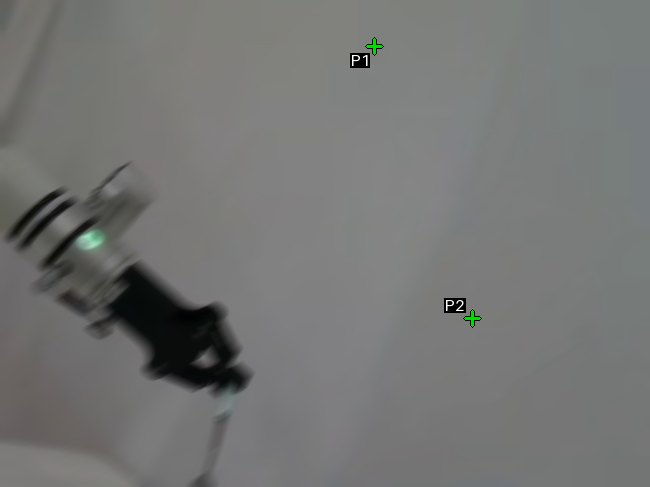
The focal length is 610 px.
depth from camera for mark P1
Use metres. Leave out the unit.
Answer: 0.660
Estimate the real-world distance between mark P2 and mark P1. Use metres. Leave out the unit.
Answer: 0.310
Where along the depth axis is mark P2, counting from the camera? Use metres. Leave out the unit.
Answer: 0.547
